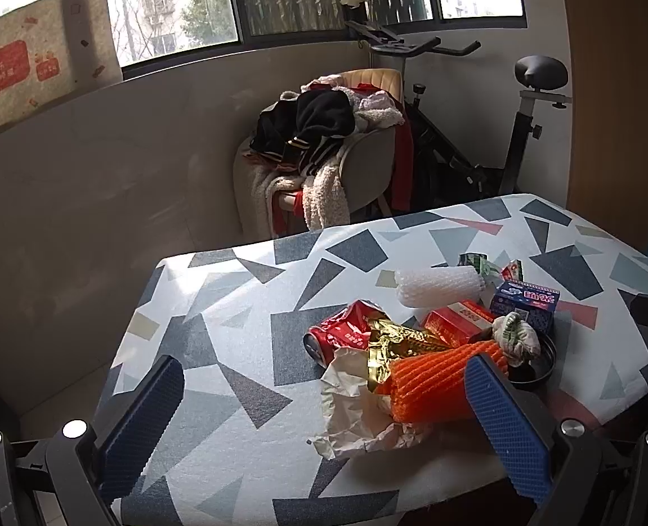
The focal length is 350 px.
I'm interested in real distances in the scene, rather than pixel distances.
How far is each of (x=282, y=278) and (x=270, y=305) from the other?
0.079 metres

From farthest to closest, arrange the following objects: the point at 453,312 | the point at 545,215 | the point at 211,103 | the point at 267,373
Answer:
the point at 211,103
the point at 545,215
the point at 267,373
the point at 453,312

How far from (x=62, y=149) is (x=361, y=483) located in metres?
1.254

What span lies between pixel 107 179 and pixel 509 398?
130.3 centimetres

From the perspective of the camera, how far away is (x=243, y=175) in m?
1.291

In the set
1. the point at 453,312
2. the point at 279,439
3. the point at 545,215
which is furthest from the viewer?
the point at 545,215

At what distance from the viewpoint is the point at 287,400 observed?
0.387m

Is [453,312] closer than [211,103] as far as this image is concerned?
Yes

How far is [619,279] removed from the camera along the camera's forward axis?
1.412ft

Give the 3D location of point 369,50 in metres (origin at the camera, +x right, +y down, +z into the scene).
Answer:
(0.245, -1.138, 1.603)

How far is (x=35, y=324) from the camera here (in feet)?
3.206

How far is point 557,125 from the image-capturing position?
1079 millimetres

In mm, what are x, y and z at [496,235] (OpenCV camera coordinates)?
(339, -52, 622)

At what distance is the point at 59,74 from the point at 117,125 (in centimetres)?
35.3

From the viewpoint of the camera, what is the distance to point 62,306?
3.419ft

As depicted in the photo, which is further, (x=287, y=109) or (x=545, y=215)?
(x=287, y=109)

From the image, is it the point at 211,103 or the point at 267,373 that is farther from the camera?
the point at 211,103

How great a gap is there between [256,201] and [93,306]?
2.539ft

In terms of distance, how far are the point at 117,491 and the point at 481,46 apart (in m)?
1.678

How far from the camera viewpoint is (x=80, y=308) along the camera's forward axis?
1100 millimetres

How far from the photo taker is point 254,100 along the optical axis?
1323 mm

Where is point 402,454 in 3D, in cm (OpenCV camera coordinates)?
(7.8, 19.2, 30.3)

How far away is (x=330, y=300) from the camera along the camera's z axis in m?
0.544
